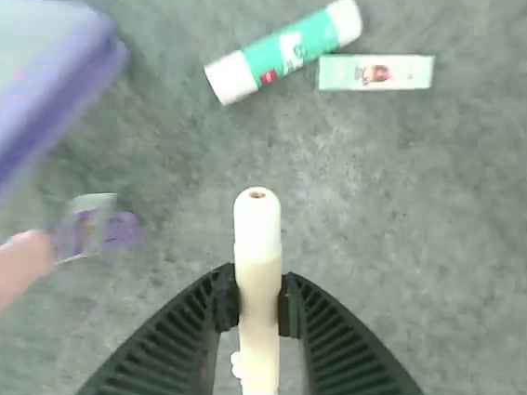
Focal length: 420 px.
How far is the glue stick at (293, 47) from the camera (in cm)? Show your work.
Real size ~ 8.2 cm
Endpoints: (212, 88), (360, 14)
Size in pixels = sqrt((360 - 212)**2 + (88 - 14)**2) = 165 px
Distance = focal length * real size / size in pixels = 420 * 8.2 / 165 = 20.9 cm
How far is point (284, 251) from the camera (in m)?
0.254
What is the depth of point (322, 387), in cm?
8.7
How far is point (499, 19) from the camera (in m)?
0.228
